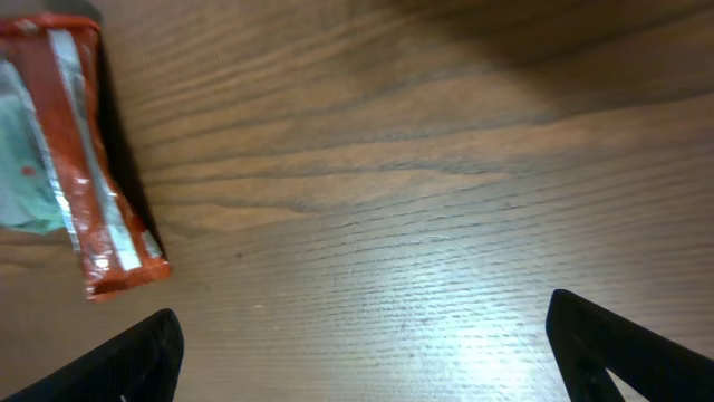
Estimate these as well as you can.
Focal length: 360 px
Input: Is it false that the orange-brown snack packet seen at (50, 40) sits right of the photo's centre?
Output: Yes.
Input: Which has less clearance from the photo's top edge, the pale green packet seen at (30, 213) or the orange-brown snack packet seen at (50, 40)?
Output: The orange-brown snack packet.
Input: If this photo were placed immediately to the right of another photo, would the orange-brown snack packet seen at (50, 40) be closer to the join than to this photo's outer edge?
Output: Yes.
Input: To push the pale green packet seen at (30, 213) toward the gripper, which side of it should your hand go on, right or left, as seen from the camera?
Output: Left.
